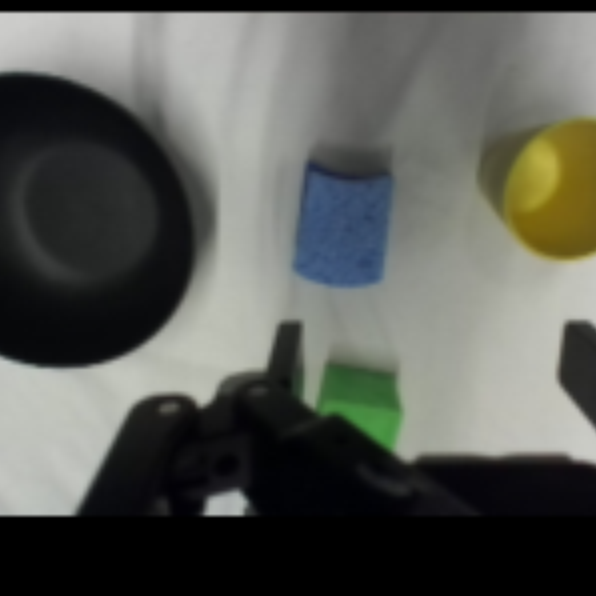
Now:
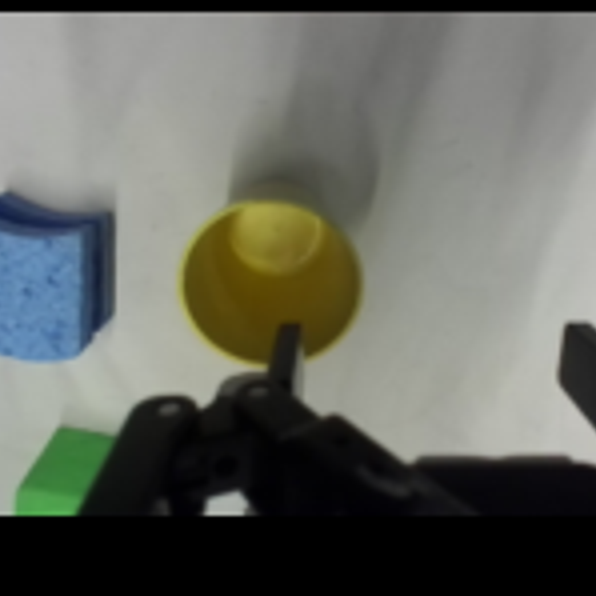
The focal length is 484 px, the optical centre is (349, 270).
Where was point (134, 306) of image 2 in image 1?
[397, 249]
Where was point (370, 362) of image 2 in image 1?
[591, 289]
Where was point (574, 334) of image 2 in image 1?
on the gripper
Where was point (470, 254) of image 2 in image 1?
out of view
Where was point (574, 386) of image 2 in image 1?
on the gripper
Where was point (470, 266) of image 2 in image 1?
out of view
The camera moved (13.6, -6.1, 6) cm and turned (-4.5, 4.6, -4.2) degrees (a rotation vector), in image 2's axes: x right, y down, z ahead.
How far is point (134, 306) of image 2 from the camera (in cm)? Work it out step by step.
Same point in image 1: (397, 249)
Lens distortion: small
Without the rotation = (397, 249) rotated by (4.5, -4.6, 4.2) degrees = (361, 213)
Shift in x = 361 - 134 = 227 px
Pixels from centre = 361 - 349 = 12 px
Depth = (focal length * move right - pixels from centre * move ahead) / shift = (484 * 13.6 - 12 * 6) / 227 = (6582.4 - 72) / 227 = 6510.4 / 227 = 28.7 cm
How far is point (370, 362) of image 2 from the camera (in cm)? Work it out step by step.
Same point in image 1: (591, 289)
Lens distortion: small
Without the rotation = (591, 289) rotated by (4.5, -4.6, 4.2) degrees = (543, 267)
Shift in x = 543 - 370 = 173 px
Pixels from centre = 543 - 349 = 194 px
Depth = (focal length * move right - pixels from centre * move ahead) / shift = (484 * 13.6 - 194 * 6) / 173 = (6582.4 - 1164) / 173 = 5418.4 / 173 = 31.3 cm
